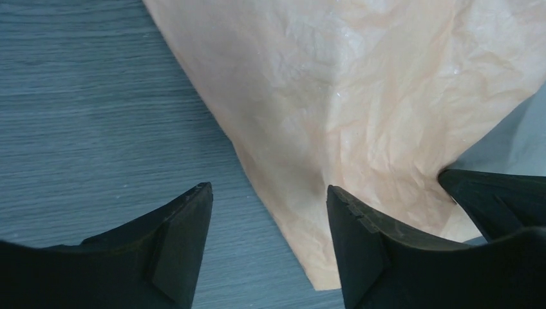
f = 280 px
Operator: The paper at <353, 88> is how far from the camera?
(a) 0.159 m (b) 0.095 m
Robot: (a) 0.159 m
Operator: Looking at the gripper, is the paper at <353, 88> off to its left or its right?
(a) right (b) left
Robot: (a) right
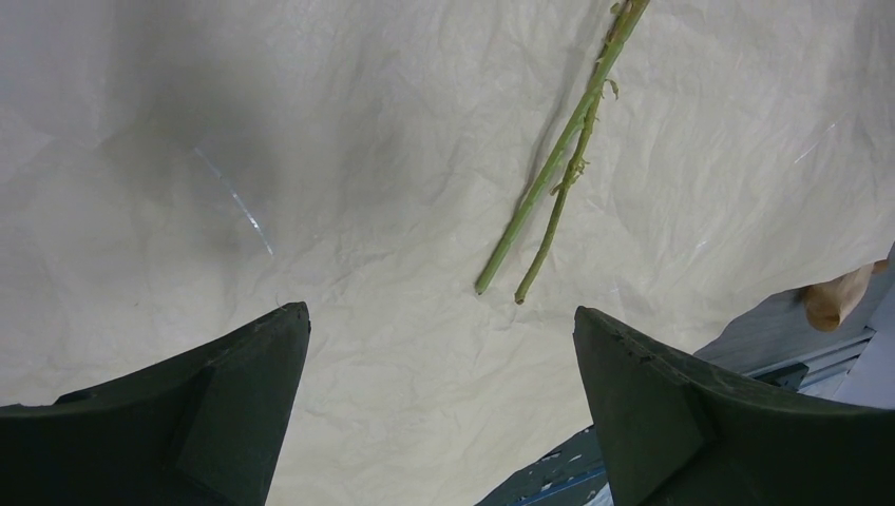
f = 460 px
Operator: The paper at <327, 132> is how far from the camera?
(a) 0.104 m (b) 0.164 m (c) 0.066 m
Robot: (b) 0.164 m
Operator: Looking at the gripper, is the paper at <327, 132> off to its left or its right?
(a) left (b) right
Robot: (a) left
